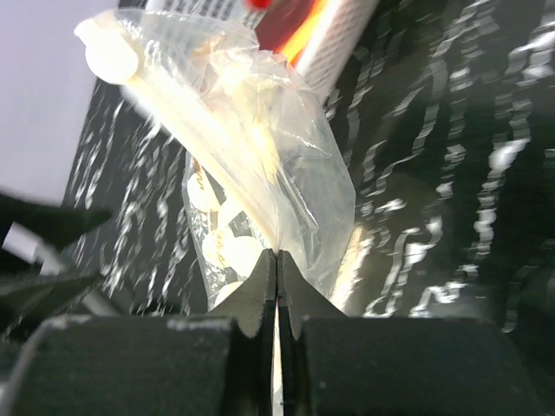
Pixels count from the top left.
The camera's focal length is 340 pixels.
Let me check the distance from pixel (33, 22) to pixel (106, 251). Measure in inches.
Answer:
17.0 in.
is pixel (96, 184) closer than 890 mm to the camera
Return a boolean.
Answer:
True
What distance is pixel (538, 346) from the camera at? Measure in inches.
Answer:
9.9 in.
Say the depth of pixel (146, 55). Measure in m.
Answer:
0.122 m.
